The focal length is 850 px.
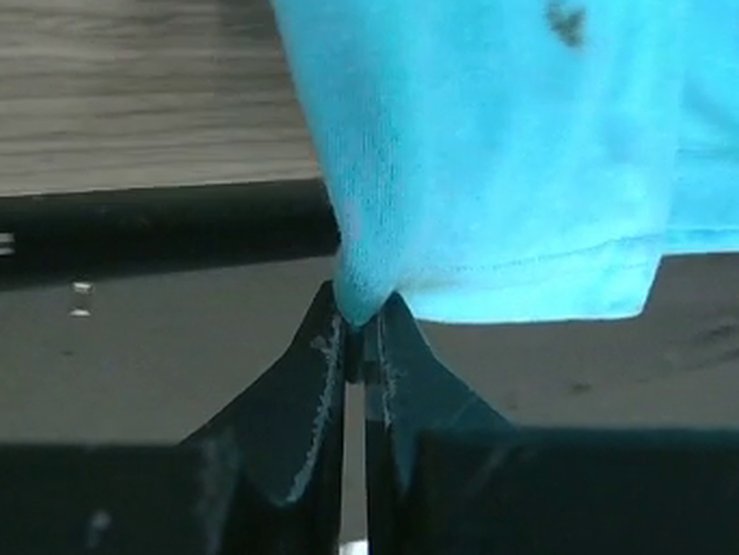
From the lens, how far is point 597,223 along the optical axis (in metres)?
0.18

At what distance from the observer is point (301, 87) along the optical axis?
149 mm

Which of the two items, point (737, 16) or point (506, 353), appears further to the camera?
point (506, 353)

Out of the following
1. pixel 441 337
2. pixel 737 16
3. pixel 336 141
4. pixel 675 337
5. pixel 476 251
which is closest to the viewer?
pixel 336 141

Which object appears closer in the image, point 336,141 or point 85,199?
point 336,141

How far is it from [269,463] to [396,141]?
85mm

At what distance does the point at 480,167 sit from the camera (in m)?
0.17

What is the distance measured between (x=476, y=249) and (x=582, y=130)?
0.04m

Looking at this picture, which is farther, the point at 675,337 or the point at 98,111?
the point at 675,337

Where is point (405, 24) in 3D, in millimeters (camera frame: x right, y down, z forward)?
(7, -47, 154)

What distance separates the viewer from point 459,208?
0.17 m

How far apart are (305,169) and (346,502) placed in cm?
11.7

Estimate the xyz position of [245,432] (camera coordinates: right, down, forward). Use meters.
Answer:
(-0.012, 0.015, 0.087)

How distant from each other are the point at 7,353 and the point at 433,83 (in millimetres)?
106

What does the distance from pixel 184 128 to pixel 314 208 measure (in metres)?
0.04

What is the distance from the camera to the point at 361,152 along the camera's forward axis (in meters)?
0.14

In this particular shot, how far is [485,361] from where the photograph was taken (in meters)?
0.24

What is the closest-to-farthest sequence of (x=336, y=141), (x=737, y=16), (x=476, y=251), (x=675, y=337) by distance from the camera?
(x=336, y=141) → (x=476, y=251) → (x=737, y=16) → (x=675, y=337)

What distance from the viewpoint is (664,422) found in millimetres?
297

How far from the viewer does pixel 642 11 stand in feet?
0.58

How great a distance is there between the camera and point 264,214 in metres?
0.19

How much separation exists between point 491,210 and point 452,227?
0.01m

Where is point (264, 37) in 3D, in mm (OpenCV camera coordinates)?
(-21, -48, 167)
